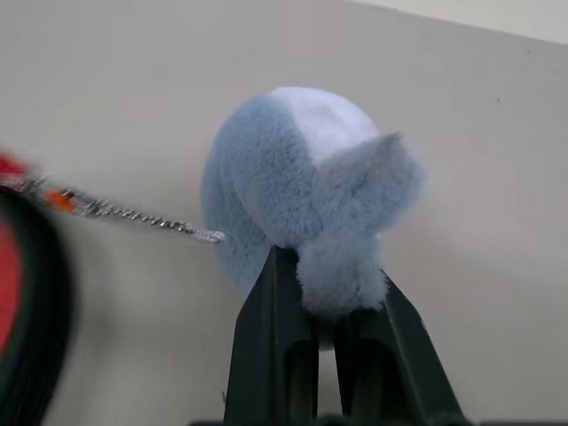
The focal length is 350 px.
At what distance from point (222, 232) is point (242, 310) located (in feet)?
0.156

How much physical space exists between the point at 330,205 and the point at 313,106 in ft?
0.127

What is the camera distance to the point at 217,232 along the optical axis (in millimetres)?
112

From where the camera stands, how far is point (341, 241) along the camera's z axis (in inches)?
2.52

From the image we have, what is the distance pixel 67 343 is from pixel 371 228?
0.131 m

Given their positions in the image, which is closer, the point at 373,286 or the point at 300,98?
the point at 373,286

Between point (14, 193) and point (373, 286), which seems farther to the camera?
point (14, 193)

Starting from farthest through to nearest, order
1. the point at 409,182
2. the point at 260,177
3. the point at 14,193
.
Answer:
the point at 14,193 > the point at 260,177 > the point at 409,182

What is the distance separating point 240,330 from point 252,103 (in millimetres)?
65

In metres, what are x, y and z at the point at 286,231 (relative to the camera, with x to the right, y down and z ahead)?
(0.002, 0.004, 0.076)

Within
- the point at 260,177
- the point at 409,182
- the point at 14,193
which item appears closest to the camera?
the point at 409,182

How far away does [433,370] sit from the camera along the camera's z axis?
58 millimetres

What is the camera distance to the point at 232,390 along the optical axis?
0.183 ft

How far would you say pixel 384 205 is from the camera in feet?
0.206

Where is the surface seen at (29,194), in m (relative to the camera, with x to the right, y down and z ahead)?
(-0.116, -0.009, 0.161)

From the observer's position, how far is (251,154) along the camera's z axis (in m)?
0.091

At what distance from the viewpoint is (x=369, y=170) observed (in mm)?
64

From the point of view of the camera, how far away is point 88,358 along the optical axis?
13.1 cm

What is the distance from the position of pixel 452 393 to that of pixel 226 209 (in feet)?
0.242

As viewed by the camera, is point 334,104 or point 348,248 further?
point 334,104

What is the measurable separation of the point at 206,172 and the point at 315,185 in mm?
56

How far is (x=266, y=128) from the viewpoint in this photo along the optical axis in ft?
0.294

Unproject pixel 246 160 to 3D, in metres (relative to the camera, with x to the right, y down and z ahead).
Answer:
(-0.009, -0.014, 0.093)
